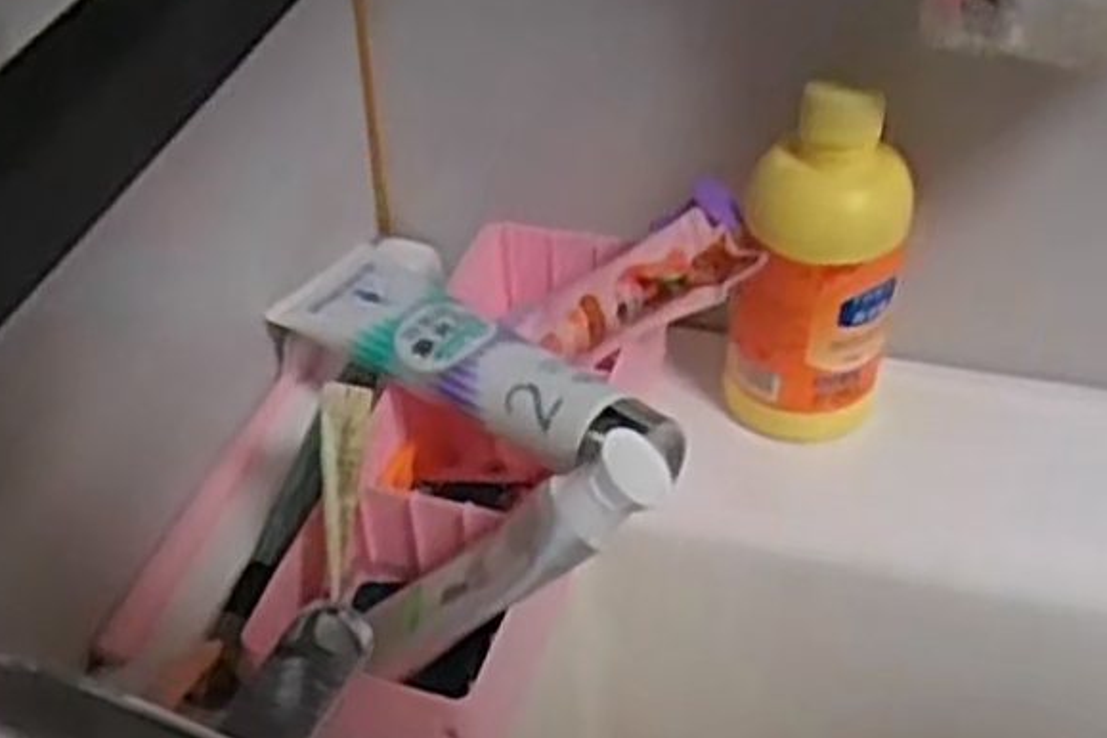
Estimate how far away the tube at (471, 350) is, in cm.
52.7
